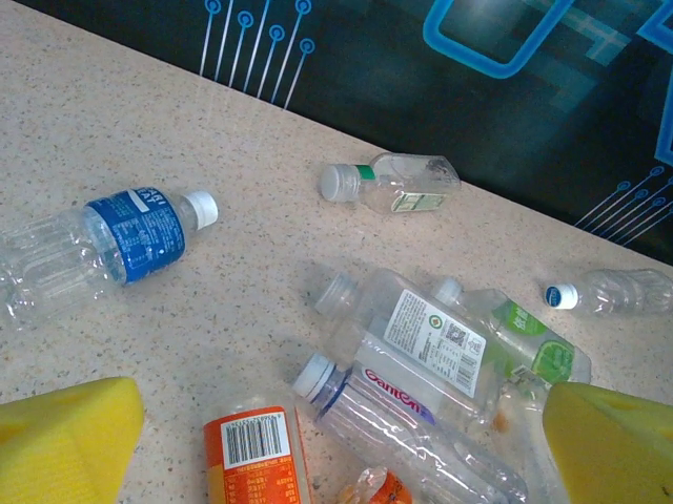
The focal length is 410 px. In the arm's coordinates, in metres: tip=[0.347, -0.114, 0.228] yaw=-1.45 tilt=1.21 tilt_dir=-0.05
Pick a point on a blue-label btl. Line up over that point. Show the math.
Blue-label btl: at (116, 242)
Going straight down, the gripper lands: below the picture
Error right in the picture: about -0.092 m
Error up in the picture: about 0.141 m
Picture right, in the arm's axes = (cos(yaw), sin(yaw)) = (cos(-1.45), sin(-1.45)) = (0.121, -0.993)
Picture up, in the arm's axes = (-sin(yaw), cos(yaw)) = (0.993, 0.121)
Move = error right * picture right + error up * picture up = -0.092 * (0.121, -0.993) + 0.141 * (0.993, 0.121) = (0.129, 0.108) m
New position = tip + move = (0.347, -0.114) + (0.129, 0.108) = (0.476, -0.006) m
Length of the move = sqrt(0.129^2 + 0.108^2) = 0.168 m
Lined up already (within 0.02 m)? 0.168 >= 0.02, so no
